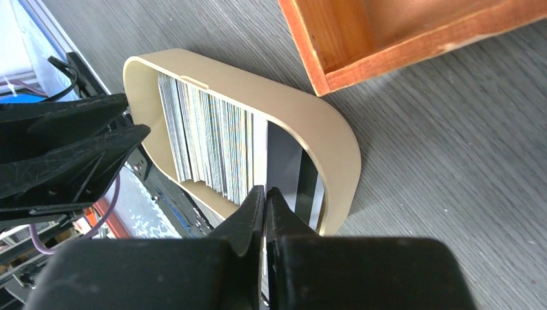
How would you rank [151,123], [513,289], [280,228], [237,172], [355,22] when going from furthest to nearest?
[151,123] > [237,172] > [513,289] > [355,22] > [280,228]

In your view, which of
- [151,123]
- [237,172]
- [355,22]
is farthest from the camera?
[151,123]

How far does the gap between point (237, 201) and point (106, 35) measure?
0.242 meters

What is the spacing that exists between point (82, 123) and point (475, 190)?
26.1 cm

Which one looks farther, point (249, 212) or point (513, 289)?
point (513, 289)

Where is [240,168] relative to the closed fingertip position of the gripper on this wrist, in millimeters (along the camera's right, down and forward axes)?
(-17, -11, 34)

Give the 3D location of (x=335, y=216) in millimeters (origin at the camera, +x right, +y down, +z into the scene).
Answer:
(33, 29, 140)

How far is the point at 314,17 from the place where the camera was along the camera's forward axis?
92mm

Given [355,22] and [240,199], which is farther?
[240,199]

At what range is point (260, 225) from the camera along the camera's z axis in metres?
0.095

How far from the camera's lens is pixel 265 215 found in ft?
0.350

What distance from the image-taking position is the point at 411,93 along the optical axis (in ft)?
0.403

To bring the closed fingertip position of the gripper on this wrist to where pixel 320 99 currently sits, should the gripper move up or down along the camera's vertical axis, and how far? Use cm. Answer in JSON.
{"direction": "up", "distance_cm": 5.0}

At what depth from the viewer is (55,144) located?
218mm

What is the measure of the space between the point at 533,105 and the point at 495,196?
0.041 m

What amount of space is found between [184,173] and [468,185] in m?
0.185

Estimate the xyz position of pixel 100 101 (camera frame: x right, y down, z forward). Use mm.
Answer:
(-133, -45, 217)

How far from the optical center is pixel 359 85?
13.7cm

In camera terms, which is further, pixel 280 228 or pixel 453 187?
pixel 453 187

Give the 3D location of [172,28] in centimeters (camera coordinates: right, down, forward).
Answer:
(-7.6, -10.1, 21.6)

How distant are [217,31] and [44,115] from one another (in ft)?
0.448

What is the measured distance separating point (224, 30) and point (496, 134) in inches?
6.16

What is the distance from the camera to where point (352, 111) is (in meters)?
0.146

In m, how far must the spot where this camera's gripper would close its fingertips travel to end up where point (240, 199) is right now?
0.054

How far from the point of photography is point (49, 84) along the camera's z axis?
0.555m

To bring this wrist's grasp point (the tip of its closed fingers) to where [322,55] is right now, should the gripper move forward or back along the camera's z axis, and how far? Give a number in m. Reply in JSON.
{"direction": "back", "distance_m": 0.057}

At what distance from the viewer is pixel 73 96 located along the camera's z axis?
41.9cm
